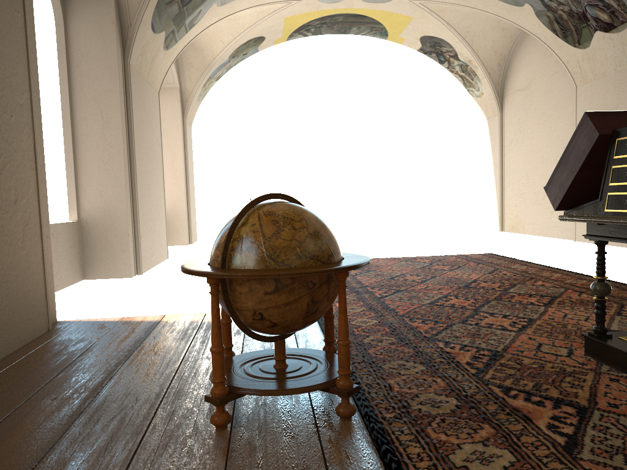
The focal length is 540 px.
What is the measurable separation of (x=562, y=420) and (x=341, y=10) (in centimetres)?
1681

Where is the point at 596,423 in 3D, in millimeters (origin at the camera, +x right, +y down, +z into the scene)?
(1656, 1037, 3174)

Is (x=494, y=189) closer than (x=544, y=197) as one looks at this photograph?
No

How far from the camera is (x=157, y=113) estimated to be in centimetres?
1342

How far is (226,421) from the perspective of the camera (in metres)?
3.32

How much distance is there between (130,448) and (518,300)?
5.25m

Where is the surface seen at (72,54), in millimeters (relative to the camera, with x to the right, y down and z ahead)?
(-4477, -3552, 10088)

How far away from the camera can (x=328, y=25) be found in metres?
19.1

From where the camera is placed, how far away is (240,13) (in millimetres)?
16112

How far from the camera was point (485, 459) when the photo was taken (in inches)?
110

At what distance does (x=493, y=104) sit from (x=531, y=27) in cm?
484

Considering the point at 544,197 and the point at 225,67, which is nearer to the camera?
the point at 544,197

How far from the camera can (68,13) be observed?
32.9 feet

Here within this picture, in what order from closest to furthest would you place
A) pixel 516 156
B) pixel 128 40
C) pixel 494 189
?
pixel 128 40 → pixel 516 156 → pixel 494 189

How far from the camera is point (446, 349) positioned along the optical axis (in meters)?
4.80

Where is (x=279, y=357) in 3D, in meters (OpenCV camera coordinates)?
(-0.23, 0.77, 3.74)

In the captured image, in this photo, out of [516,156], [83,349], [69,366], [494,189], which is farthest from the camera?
[494,189]

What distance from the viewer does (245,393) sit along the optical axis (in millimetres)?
3335

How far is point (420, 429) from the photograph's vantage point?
125 inches

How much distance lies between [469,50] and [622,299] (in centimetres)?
1364

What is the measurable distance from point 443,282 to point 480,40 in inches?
488

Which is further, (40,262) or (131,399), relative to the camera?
(40,262)

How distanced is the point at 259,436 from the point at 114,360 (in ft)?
7.33
